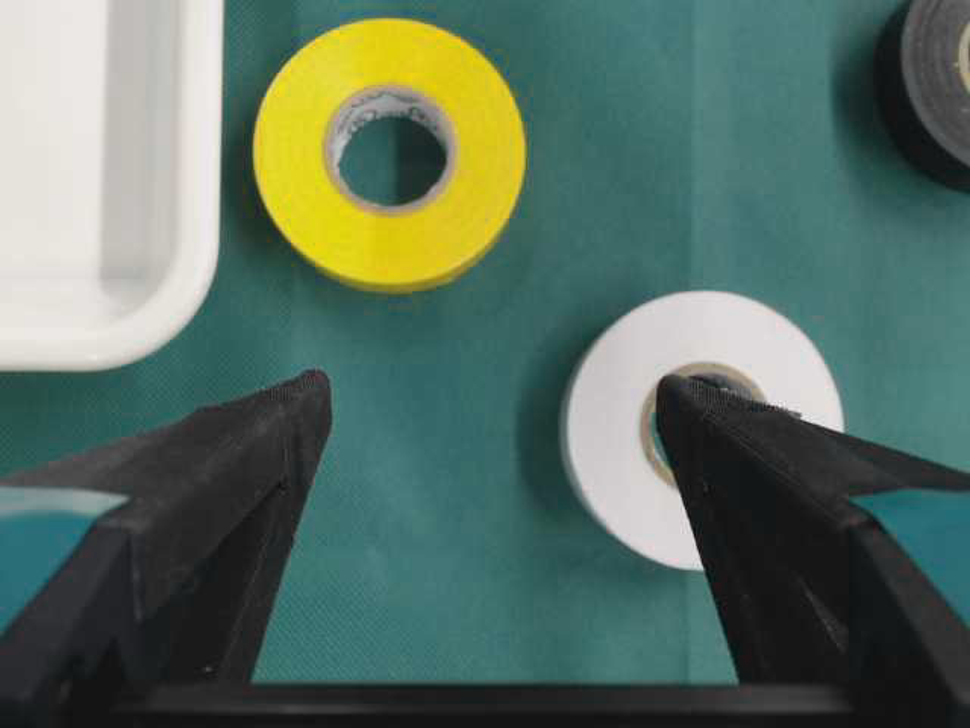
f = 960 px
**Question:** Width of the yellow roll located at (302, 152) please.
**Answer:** 7 cm

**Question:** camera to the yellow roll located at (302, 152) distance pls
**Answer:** 26 cm

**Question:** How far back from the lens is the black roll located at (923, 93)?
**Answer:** 27 cm

